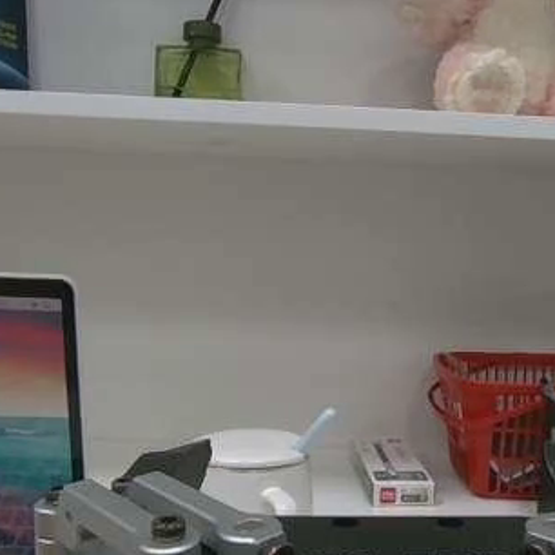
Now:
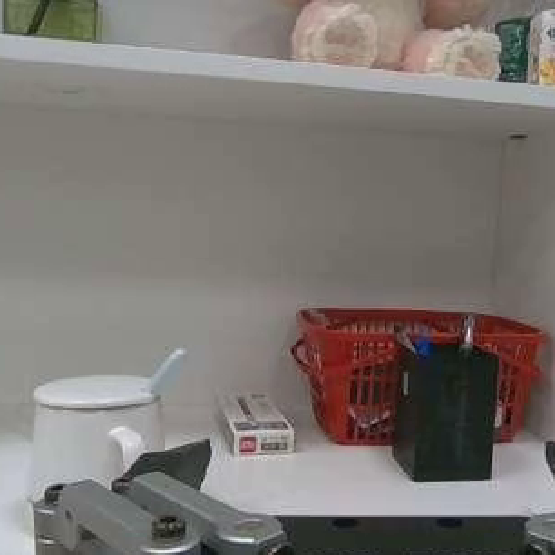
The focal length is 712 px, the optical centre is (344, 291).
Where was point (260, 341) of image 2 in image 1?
[395, 384]
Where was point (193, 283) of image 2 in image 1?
[329, 325]
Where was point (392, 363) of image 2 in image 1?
[538, 416]
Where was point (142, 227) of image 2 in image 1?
[281, 270]
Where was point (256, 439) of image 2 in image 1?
[396, 490]
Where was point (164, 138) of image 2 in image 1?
[302, 182]
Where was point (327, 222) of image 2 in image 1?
[464, 263]
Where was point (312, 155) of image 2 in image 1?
[450, 195]
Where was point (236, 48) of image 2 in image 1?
[374, 91]
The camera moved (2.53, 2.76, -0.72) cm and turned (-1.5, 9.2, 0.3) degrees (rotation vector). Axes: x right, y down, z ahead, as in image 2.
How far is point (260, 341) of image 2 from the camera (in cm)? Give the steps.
In image 1: (395, 384)
Lens distortion: small
Corrected for the turn = (395, 384) rotated by (1.5, -9.2, -0.3) degrees = (281, 365)
Parallax in y = 365 - 341 = 24 px
Pixels from centre = 365 - 291 = 74 px
Depth = (focal length * move down - pixels from centre * move ahead) / parallax = (712 * 2.76 - 74 * (-0.72)) / 24 = (1965.12 - (-53.28)) / 24 = 2018.4 / 24 = 84.1 cm
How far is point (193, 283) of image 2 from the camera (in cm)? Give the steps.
In image 1: (329, 325)
Lens distortion: small
Corrected for the turn = (329, 325) rotated by (1.5, -9.2, -0.3) degrees = (213, 307)
Parallax in y = 307 - 283 = 24 px
Pixels from centre = 307 - 291 = 16 px
Depth = (focal length * move down - pixels from centre * move ahead) / parallax = (712 * 2.76 - 16 * (-0.72)) / 24 = (1965.12 - (-11.52)) / 24 = 1976.64 / 24 = 82.4 cm
